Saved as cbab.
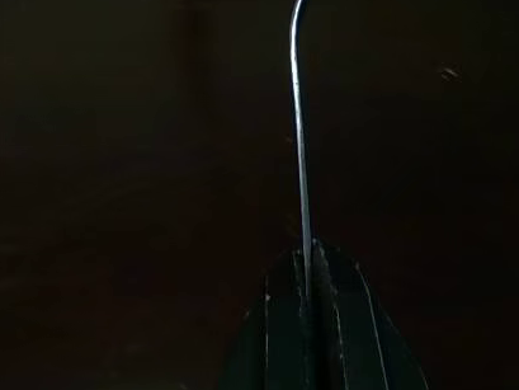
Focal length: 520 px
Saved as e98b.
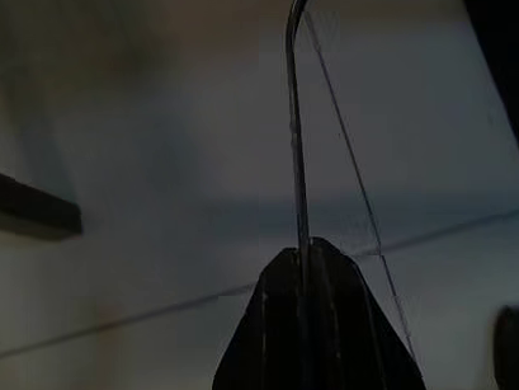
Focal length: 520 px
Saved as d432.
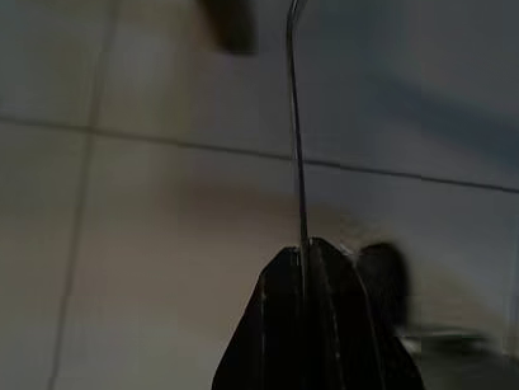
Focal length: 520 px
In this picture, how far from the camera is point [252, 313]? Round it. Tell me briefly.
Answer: 9 centimeters.
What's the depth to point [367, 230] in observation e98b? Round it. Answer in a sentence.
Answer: I'd estimate 68 centimeters.
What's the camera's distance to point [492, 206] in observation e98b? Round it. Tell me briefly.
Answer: 67 centimeters.
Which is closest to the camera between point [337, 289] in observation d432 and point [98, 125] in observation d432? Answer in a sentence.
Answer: The closer one is point [337, 289] in observation d432.
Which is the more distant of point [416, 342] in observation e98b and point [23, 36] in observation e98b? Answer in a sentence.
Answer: It would be point [23, 36] in observation e98b.
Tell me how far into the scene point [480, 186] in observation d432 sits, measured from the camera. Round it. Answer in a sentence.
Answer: Point [480, 186] in observation d432 sits about 64 centimeters away.
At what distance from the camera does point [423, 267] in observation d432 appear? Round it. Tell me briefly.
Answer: Approximately 63 centimeters.
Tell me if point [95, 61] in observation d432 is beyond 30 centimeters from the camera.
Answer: Yes.
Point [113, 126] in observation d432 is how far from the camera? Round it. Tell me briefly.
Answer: Estimated at 70 centimeters.
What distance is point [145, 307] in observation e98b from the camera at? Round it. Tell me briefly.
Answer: About 68 centimeters from the camera.
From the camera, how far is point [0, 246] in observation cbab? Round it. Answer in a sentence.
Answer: That's 23 centimeters.
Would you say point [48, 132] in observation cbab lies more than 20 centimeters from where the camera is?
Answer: Yes.
